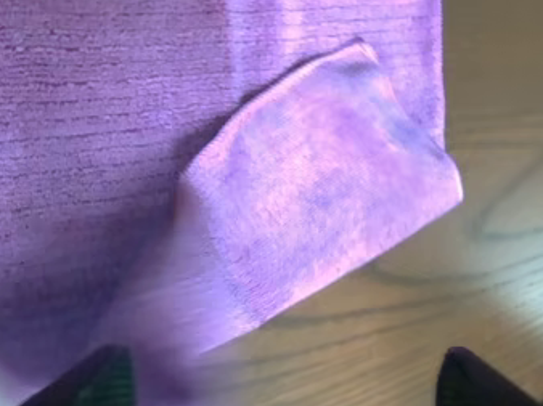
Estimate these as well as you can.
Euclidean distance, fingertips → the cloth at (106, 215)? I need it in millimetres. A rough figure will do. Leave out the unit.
164
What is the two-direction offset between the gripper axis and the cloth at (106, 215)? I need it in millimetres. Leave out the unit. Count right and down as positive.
-78, 44
